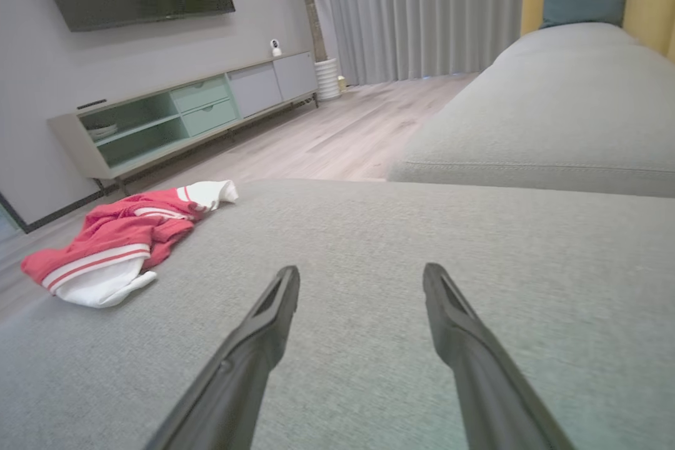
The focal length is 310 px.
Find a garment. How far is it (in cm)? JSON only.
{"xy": [119, 250], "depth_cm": 30.2}
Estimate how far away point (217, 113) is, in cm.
212.9
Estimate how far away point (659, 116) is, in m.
0.432
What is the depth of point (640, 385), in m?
0.129
